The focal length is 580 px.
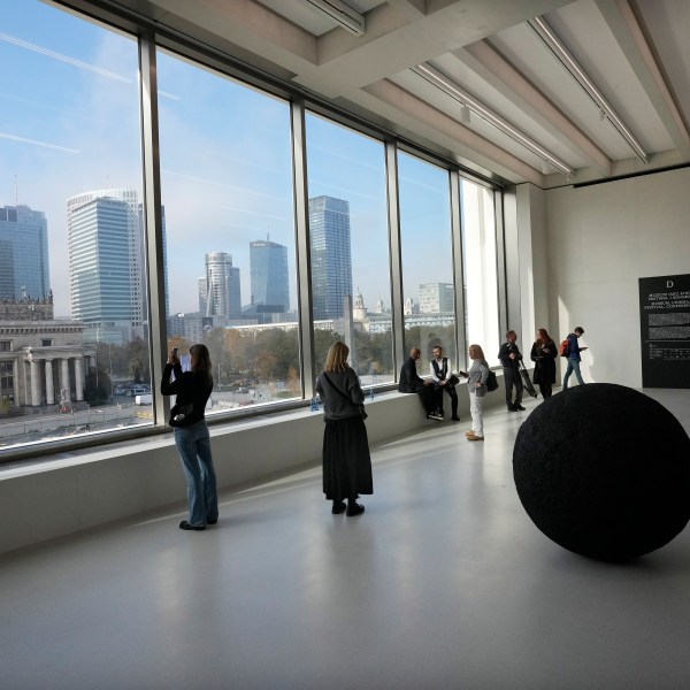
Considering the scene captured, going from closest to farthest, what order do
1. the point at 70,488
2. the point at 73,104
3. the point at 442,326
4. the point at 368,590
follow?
the point at 368,590 → the point at 70,488 → the point at 73,104 → the point at 442,326

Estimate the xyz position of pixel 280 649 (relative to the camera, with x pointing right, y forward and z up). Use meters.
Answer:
(-0.35, 3.18, -1.66)

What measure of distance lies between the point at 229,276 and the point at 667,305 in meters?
11.3

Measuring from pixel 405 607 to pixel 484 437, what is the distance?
19.7 ft

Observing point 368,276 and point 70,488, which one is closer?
point 70,488

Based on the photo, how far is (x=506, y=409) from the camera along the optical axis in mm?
12234

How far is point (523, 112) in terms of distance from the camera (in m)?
10.2

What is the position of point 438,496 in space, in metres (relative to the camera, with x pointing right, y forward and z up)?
(0.99, 6.16, -1.60)

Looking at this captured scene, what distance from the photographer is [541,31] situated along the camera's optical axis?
7.76 meters

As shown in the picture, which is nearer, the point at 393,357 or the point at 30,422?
the point at 30,422

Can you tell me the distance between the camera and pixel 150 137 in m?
6.73

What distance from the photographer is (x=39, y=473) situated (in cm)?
508

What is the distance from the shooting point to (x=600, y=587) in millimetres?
3811

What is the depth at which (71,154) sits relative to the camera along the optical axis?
6.23 meters

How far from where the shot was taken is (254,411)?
8.02 meters

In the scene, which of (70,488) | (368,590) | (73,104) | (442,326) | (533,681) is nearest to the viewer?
(533,681)

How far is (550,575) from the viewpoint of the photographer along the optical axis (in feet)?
13.2

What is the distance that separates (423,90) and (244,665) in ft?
29.5

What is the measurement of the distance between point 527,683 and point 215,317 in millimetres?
5846

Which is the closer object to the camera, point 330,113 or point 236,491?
point 236,491

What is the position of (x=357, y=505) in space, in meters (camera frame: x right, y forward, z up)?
(0.12, 5.65, -1.56)

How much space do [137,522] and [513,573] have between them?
11.4 ft

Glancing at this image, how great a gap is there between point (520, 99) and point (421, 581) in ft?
27.2
